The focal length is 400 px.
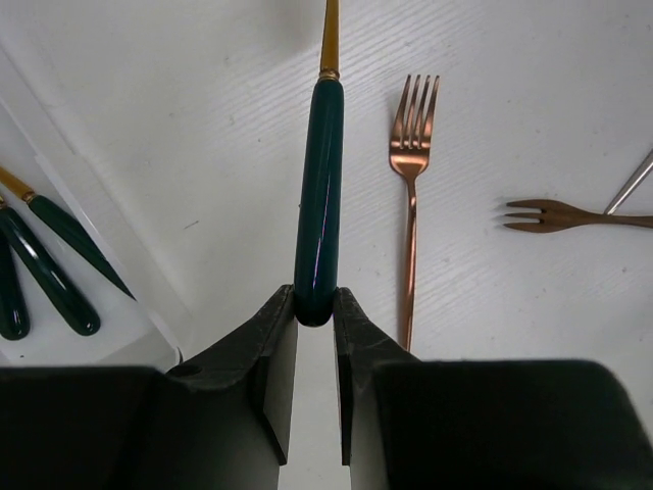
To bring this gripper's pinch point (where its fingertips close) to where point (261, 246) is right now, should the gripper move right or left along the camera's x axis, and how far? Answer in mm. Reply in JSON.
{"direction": "left", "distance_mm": 37}

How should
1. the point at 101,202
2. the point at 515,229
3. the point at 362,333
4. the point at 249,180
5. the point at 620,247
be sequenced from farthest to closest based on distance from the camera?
the point at 620,247 > the point at 515,229 > the point at 249,180 > the point at 101,202 > the point at 362,333

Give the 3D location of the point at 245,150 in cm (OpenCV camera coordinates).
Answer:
(-5.1, -6.0, 24.0)

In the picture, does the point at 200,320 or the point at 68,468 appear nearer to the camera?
the point at 68,468

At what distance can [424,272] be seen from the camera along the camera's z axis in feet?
0.902

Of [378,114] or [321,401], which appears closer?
[378,114]

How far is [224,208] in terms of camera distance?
245mm

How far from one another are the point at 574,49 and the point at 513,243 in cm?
13.3

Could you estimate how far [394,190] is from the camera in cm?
26.0

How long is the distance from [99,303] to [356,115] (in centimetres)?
19.3

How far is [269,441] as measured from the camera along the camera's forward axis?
8.0cm

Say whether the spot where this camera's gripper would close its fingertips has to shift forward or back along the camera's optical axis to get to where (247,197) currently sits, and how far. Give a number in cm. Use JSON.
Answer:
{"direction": "forward", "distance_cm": 9.6}

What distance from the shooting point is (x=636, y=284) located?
306mm

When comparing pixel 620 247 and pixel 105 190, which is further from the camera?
pixel 620 247

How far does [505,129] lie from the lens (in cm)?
26.4

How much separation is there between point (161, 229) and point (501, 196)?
22.4cm

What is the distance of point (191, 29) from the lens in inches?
8.75

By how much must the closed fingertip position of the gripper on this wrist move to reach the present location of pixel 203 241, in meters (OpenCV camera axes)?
(-0.072, -0.022, 0.097)

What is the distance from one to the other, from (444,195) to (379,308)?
8.8cm

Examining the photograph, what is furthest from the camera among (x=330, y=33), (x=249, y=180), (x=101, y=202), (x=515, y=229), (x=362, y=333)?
(x=515, y=229)

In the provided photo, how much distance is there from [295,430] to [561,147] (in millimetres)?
272

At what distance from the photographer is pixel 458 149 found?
0.261 meters

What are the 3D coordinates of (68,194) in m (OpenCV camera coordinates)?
(-0.126, -0.027, 0.191)

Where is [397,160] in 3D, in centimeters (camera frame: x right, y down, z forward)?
(4.3, -5.7, 25.5)

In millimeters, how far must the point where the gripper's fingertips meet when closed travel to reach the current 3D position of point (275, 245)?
111

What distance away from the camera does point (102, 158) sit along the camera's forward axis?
0.228 m

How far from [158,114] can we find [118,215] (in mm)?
63
